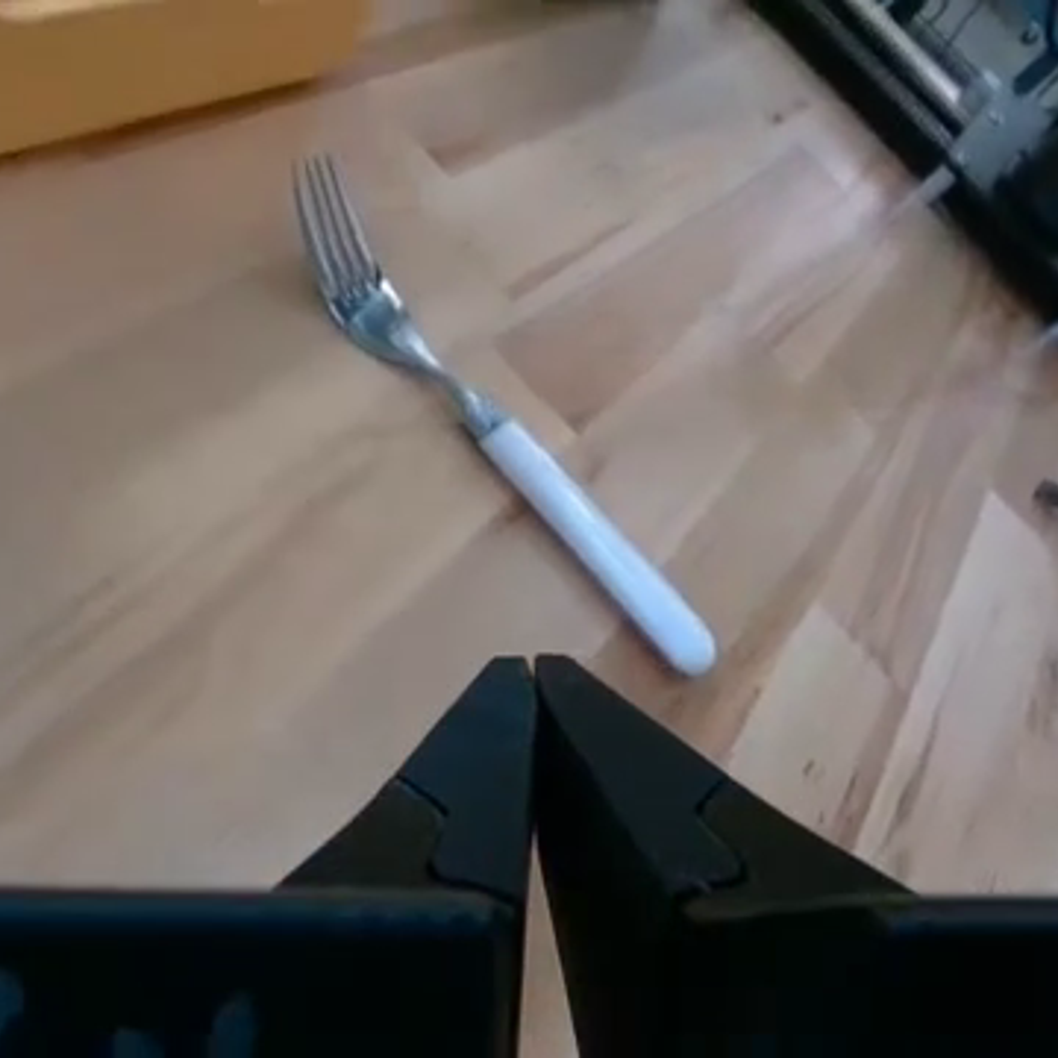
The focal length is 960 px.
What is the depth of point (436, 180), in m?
0.310
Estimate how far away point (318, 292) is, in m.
0.259
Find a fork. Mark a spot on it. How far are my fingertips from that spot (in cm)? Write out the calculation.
Where the fingertips would meet: pixel (541, 704), depth ≈ 11.0 cm
Fork: pixel (365, 307), depth ≈ 26.0 cm
Forward = object depth - fingertip depth = 26.0 - 11.0 = 15.0 cm
Right of the fingertips ≈ -3.4 cm
Down from the fingertips ≈ -8.2 cm
Total distance = √(forward² + right² + down²) = √(15.0² + (-3.4)² + (-8.2)²) = 17.4 cm
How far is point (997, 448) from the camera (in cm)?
41.7
